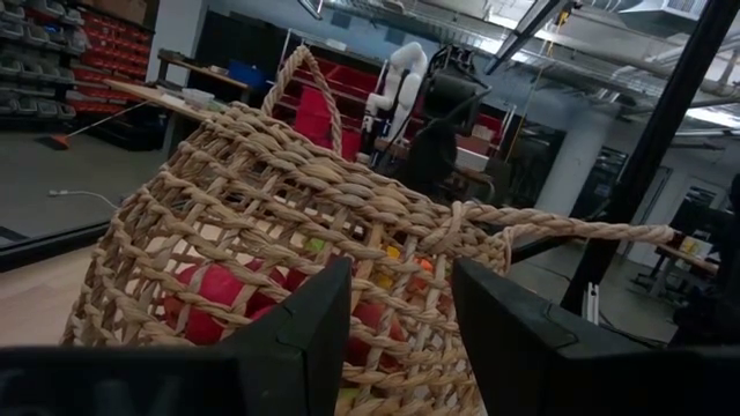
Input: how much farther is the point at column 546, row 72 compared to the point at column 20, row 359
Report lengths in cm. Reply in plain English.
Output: Approximately 433.8 centimetres.
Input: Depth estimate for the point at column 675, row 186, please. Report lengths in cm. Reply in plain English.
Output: Approximately 436.5 centimetres.
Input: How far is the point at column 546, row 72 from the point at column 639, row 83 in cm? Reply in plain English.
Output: My estimate is 102.5 centimetres.
